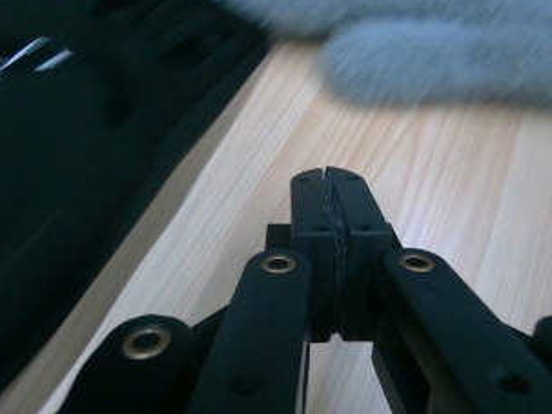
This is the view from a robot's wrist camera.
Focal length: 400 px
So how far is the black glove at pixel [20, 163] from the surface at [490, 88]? About 17.3 cm.
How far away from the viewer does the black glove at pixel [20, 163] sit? About 12.0 cm.
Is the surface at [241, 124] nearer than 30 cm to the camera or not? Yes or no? Yes.
